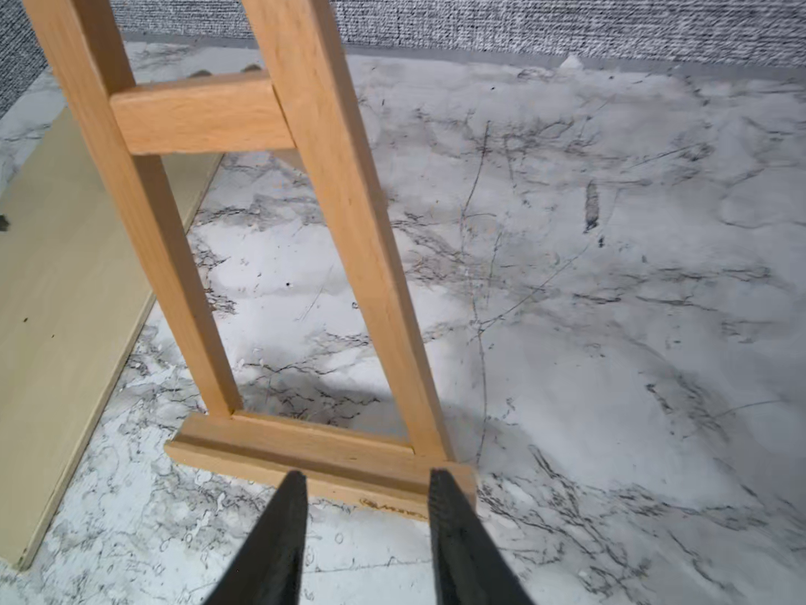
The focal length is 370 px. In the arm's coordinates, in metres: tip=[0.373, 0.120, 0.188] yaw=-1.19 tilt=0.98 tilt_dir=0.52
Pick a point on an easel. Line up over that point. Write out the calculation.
Easel: at (287, 106)
Going straight down, the gripper lands at: (411, 499)
Error right in the image ≈ -0.018 m
Error up in the image ≈ 0.093 m
Image right, in the arm's axes = (cos(yaw), sin(yaw)) = (cos(-1.19), sin(-1.19)) = (0.372, -0.928)
Image up, in the arm's axes = (-sin(yaw), cos(yaw)) = (0.928, 0.372)
Move = error right * image right + error up * image up = -0.018 * (0.372, -0.928) + 0.093 * (0.928, 0.372) = (0.080, 0.051) m
New position = tip + move = (0.373, 0.120) + (0.080, 0.051) = (0.453, 0.171) m
Length of the move = sqrt(0.080^2 + 0.051^2) = 0.095 m
Lined up before moving (within 0.02 m)? 0.095 >= 0.02, so no
